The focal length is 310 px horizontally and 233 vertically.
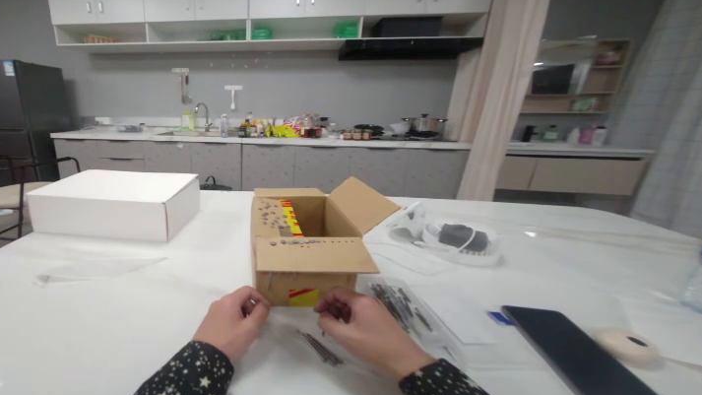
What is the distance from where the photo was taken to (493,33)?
2.207 m

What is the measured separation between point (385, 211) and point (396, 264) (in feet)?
0.860

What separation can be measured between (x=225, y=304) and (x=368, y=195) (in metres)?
0.295

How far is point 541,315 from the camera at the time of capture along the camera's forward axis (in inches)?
24.30

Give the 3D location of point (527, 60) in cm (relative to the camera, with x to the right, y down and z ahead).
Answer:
(98.9, -107.3, 206.2)

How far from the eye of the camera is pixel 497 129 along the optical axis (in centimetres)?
235.1

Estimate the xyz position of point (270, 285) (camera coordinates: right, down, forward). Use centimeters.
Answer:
(-11.5, 16.5, 45.7)

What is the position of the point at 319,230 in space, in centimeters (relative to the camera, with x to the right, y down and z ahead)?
(-7.2, 9.2, 69.7)

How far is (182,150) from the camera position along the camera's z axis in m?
2.132

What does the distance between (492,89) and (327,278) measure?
2.354 meters

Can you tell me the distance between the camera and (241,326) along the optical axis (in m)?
0.393

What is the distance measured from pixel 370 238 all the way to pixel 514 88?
1.968 m

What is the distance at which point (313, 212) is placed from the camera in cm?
67.0

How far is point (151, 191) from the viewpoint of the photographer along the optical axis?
2.021ft

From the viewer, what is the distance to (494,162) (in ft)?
8.179

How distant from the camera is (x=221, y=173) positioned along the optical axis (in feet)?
7.537

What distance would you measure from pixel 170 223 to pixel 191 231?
79mm

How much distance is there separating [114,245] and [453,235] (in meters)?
0.723
